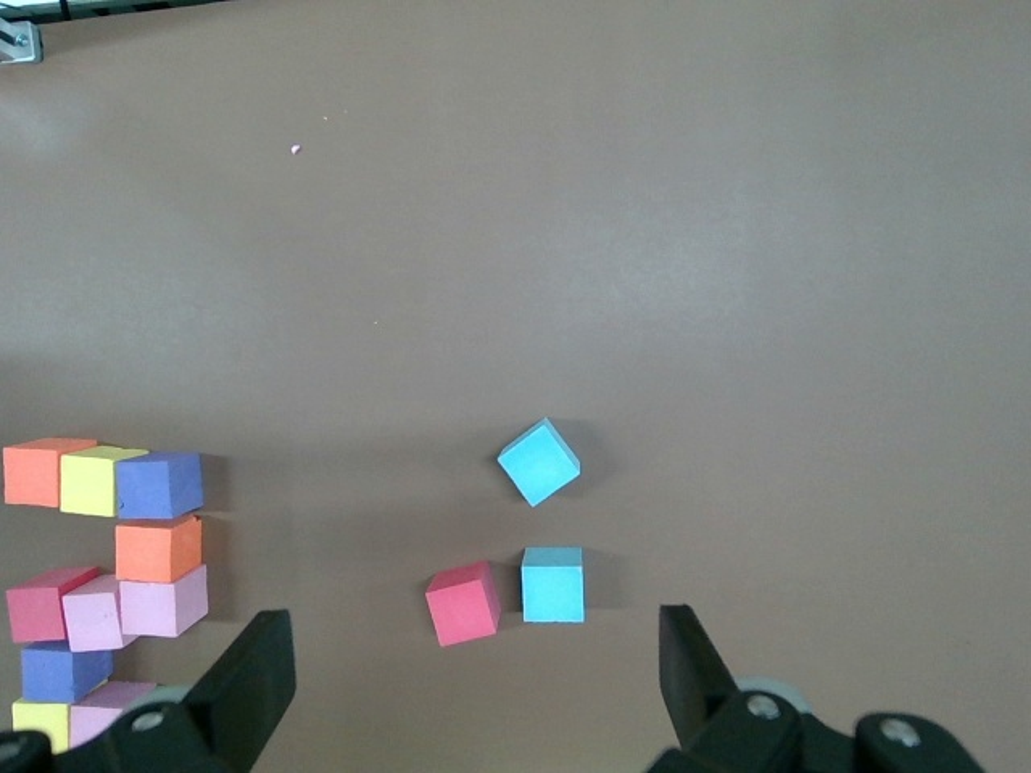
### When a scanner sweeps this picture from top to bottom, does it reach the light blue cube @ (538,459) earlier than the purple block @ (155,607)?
yes

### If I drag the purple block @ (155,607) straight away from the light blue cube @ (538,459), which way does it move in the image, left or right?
left

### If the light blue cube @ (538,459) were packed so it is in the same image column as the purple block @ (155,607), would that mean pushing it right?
no

